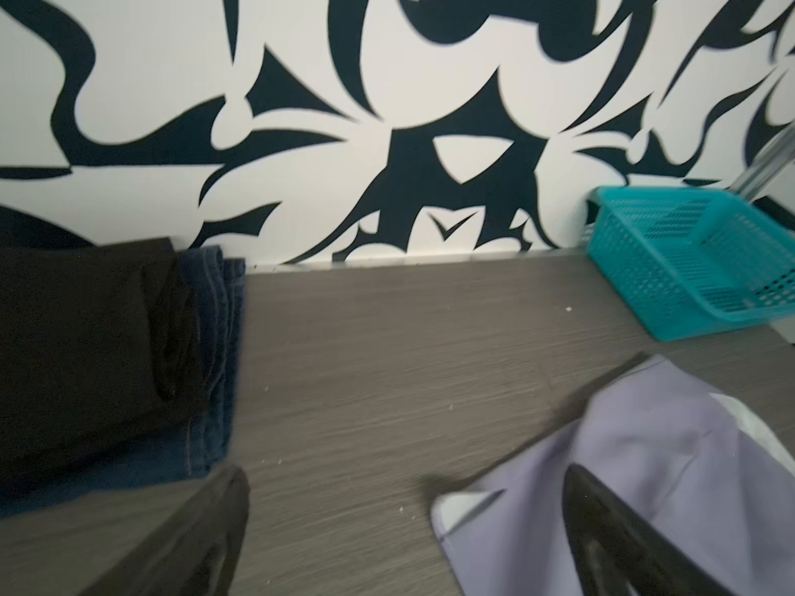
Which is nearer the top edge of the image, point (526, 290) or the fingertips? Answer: point (526, 290)
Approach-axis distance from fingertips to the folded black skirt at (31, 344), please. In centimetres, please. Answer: 14.5
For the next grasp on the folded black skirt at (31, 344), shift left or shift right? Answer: left
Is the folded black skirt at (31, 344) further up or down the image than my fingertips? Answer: up
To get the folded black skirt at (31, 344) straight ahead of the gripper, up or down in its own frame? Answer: down
